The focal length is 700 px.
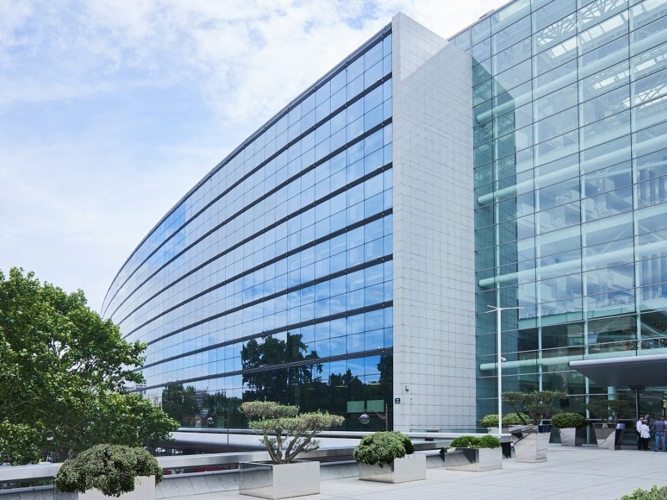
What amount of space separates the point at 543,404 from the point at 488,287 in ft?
34.0

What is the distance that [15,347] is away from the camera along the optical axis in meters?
32.2

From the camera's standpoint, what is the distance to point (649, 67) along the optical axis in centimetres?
3885

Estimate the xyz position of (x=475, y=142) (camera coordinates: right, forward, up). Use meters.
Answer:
(9.83, 48.46, 7.42)

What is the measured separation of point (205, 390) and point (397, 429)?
35.6 meters

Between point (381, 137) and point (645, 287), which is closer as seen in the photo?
point (645, 287)

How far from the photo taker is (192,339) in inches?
3050

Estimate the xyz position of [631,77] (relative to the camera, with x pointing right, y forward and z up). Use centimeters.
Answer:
(1683, 3949, 976)

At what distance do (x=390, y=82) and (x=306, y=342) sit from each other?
64.6ft

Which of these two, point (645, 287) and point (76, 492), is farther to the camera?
point (645, 287)

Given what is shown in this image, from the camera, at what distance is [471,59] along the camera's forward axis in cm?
4956

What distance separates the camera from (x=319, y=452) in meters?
22.2

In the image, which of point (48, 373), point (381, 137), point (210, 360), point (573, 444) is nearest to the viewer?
point (48, 373)

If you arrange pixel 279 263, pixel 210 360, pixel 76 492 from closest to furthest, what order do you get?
1. pixel 76 492
2. pixel 279 263
3. pixel 210 360

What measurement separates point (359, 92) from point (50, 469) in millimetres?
38698

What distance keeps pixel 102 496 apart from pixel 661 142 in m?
33.7

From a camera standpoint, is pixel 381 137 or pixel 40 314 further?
pixel 381 137

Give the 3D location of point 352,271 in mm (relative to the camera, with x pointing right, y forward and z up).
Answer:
(1297, 47580, -1481)

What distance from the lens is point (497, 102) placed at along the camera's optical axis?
47257 millimetres

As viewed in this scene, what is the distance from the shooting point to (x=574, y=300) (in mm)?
40186

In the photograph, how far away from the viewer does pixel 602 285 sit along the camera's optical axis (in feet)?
128

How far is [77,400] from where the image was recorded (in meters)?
33.5

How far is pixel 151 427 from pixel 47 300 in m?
9.87
